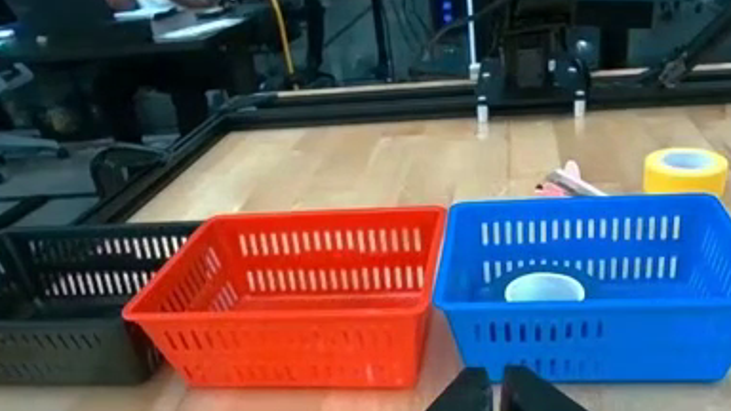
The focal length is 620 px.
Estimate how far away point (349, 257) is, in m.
0.390
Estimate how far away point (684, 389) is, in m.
0.306
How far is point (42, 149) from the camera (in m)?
3.450
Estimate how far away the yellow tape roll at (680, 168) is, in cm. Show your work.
Physical size ≈ 5.6 cm
Edge pixels: (644, 170), (726, 172)
Size in the image = √((726 − 644)² + (172 − 170)²) = 82 px
Depth = focal length × physical size ÷ size in the image = 620 × 5.6 ÷ 82 = 42.3 cm
